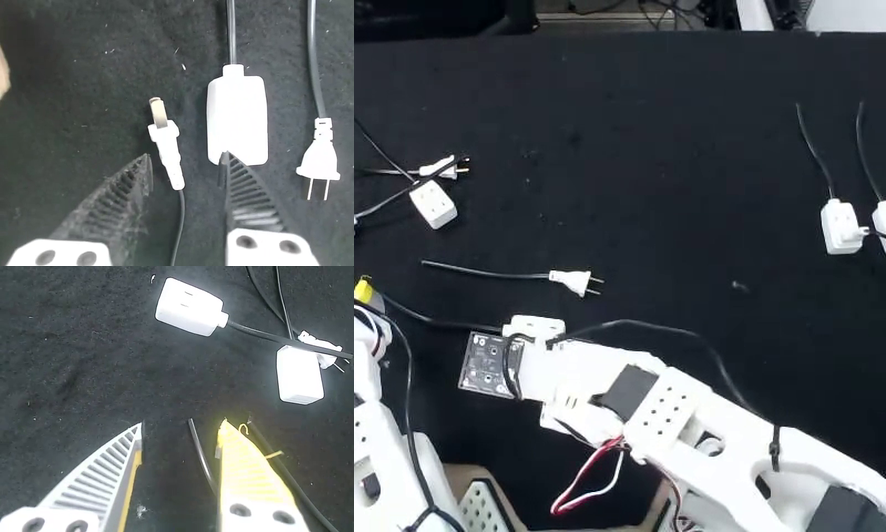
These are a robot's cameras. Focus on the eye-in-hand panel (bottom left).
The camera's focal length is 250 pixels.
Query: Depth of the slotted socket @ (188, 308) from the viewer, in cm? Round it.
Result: Around 20 centimetres.
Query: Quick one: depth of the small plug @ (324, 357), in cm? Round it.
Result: Around 23 centimetres.
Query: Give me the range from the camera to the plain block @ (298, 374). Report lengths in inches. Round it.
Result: Around 8 inches.
